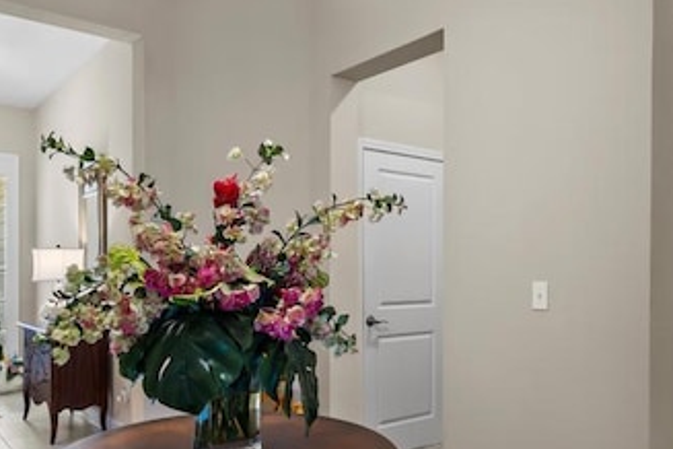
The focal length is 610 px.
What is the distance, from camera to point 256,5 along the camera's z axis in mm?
3769

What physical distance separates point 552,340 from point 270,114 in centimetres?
215

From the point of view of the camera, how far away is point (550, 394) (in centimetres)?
234

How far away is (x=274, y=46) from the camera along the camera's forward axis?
3.74 meters

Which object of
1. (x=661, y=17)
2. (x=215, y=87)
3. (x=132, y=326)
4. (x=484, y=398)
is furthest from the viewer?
(x=215, y=87)

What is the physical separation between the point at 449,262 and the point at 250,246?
133 cm

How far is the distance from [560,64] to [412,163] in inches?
71.7

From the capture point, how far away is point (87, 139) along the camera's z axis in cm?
509

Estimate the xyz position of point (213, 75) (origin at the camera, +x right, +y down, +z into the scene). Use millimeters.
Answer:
(-742, -888, 3772)

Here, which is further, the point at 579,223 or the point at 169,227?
the point at 579,223

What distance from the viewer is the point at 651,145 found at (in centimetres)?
209

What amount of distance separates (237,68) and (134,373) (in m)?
2.61

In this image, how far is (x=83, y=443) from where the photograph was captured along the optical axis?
1.69 meters

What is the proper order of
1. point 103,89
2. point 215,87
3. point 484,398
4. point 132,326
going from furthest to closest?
1. point 103,89
2. point 215,87
3. point 484,398
4. point 132,326

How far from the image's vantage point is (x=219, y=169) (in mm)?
3749

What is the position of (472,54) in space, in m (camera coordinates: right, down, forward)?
(0.60, -0.74, 2.74)

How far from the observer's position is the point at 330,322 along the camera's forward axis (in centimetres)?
157

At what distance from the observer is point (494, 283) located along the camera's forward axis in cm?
259

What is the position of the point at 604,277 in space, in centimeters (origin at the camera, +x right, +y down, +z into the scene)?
(97, 19, 221)

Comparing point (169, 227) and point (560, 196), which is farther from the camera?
point (560, 196)

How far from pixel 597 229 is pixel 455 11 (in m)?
1.21

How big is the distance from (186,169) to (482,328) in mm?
2043

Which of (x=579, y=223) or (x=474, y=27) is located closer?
(x=579, y=223)
